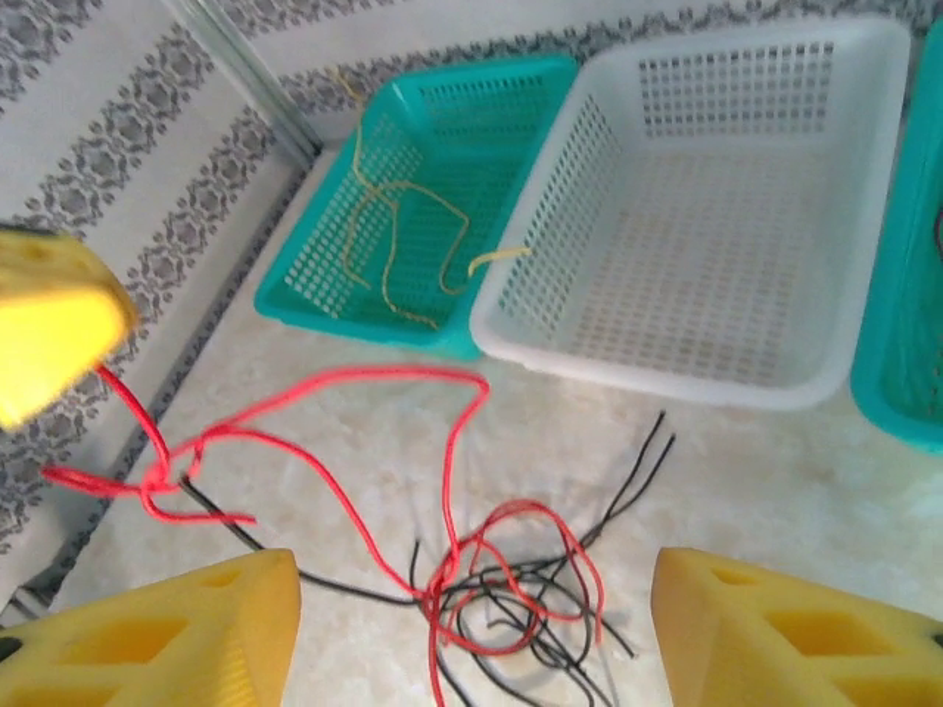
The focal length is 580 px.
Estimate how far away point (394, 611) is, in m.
0.487
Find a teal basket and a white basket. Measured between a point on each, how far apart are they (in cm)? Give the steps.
Teal basket: pixel (457, 131), depth: about 71.8 cm
White basket: pixel (699, 212), depth: about 54.4 cm
Offset in the image plane: about 27.3 cm
Depth offset = 71.8 - 54.4 = 17.4 cm
Straight-line distance = sqrt(offset in the image plane^2 + depth offset^2) = sqrt(27.3^2 + 17.4^2) = 32.4 cm
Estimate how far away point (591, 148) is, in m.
0.565
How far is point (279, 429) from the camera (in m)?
0.646
